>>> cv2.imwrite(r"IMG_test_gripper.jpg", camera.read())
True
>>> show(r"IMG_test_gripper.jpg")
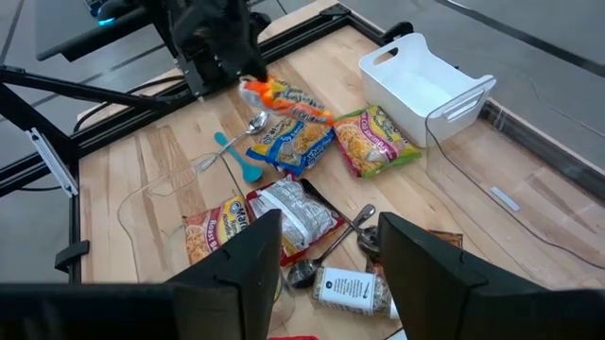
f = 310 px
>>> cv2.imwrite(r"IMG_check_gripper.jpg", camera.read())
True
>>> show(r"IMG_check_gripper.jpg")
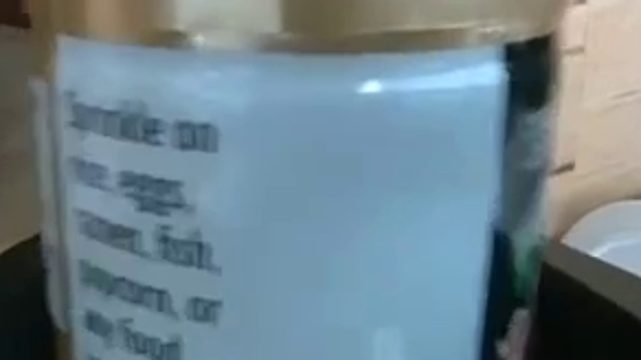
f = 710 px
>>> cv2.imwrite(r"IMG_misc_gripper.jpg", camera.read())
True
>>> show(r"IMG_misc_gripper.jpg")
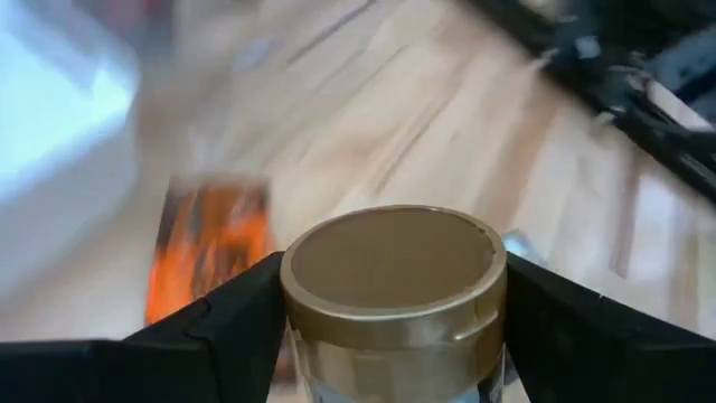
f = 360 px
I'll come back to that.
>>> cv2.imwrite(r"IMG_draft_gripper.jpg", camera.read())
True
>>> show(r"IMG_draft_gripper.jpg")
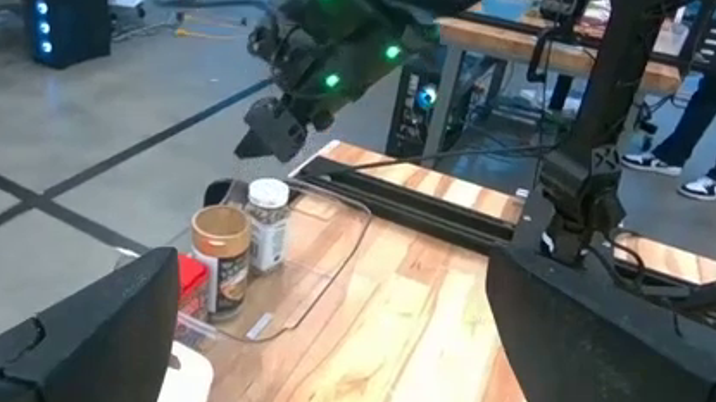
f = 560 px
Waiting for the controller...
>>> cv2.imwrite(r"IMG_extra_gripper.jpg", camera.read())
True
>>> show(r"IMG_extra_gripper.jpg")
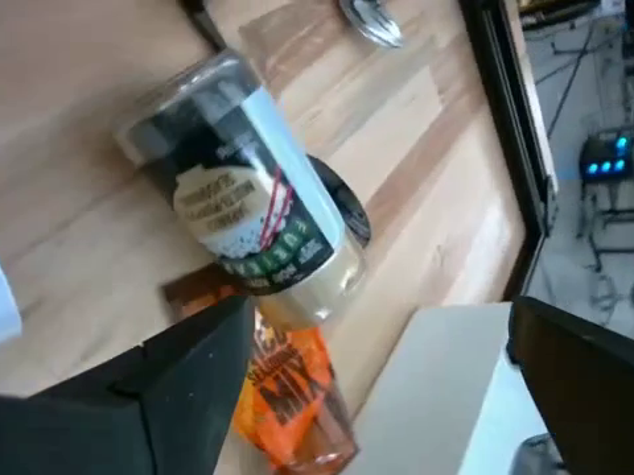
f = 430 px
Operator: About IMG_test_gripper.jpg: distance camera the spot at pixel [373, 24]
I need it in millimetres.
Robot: around 743 millimeters
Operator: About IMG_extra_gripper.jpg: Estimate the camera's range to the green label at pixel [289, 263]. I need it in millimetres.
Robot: around 182 millimeters
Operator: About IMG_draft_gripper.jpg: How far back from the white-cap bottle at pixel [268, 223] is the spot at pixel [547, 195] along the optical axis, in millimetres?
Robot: around 104 millimeters
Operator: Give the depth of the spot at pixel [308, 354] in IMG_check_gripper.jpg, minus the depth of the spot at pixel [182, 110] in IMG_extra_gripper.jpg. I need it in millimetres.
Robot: -88 millimeters
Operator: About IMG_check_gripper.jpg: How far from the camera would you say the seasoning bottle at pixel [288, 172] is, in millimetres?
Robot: around 59 millimeters
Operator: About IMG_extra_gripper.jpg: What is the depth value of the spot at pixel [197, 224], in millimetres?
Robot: around 174 millimeters
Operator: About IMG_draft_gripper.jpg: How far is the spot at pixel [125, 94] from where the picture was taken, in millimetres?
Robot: around 3191 millimeters
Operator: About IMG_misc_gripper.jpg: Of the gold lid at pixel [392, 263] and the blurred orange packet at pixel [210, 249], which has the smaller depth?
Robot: the gold lid
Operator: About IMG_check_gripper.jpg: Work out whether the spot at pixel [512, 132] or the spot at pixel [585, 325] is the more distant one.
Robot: the spot at pixel [585, 325]
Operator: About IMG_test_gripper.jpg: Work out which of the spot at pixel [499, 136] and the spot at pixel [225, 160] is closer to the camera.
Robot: the spot at pixel [499, 136]
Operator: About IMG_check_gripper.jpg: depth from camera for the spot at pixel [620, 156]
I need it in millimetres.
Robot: around 178 millimeters
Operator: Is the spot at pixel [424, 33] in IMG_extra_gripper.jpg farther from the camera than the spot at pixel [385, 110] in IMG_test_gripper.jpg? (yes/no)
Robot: no
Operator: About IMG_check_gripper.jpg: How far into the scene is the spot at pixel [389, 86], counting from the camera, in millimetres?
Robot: around 58 millimeters
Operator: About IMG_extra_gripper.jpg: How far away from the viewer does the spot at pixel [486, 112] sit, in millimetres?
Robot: around 473 millimeters
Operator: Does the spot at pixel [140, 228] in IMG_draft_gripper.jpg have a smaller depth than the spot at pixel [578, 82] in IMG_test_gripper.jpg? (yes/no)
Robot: no
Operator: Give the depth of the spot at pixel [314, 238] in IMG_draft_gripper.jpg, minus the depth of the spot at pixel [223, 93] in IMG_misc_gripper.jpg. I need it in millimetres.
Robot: 492 millimeters
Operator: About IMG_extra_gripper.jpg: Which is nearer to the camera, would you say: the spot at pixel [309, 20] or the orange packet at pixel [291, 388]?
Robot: the orange packet at pixel [291, 388]
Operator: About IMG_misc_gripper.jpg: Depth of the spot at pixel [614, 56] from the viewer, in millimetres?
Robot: around 415 millimeters
